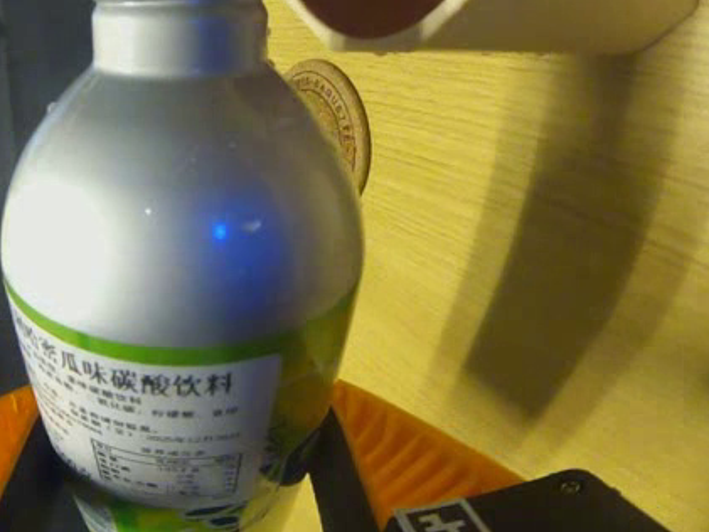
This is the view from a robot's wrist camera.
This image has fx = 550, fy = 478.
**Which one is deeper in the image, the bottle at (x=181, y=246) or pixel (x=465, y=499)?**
Pixel (x=465, y=499).

